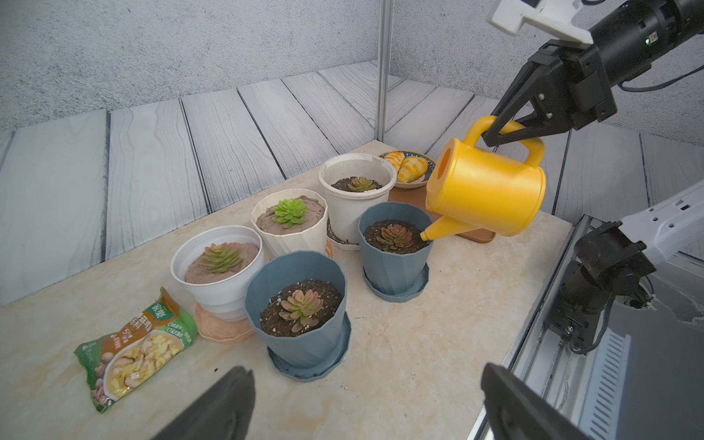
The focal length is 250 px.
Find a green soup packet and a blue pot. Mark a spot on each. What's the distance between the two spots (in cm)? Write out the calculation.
Green soup packet: pixel (123, 358), depth ≈ 36.8 cm
Blue pot: pixel (304, 350), depth ≈ 31.6 cm
Gap in the image plane ≈ 28.7 cm
Depth gap = 36.8 - 31.6 = 5.2 cm
Distance = √(gap in the image plane² + depth gap²) = √(28.7² + 5.2²) = 29.2 cm
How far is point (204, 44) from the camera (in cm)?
51.3
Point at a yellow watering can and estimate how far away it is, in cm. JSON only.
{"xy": [485, 188], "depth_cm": 29.9}
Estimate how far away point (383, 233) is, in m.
0.447
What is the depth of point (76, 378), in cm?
36.5
